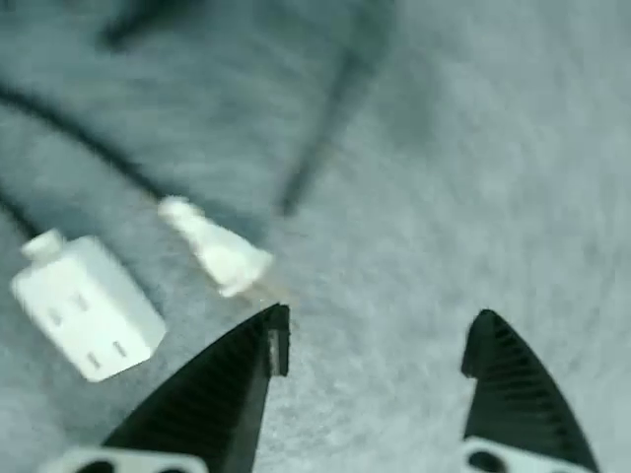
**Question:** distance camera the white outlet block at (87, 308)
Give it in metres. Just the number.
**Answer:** 0.162

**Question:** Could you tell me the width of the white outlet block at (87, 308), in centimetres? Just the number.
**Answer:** 3.7

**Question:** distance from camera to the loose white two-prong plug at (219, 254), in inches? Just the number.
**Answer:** 6.3

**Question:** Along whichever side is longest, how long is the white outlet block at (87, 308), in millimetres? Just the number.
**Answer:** 59

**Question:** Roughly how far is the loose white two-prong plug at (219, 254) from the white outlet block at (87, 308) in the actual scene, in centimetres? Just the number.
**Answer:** 5.2

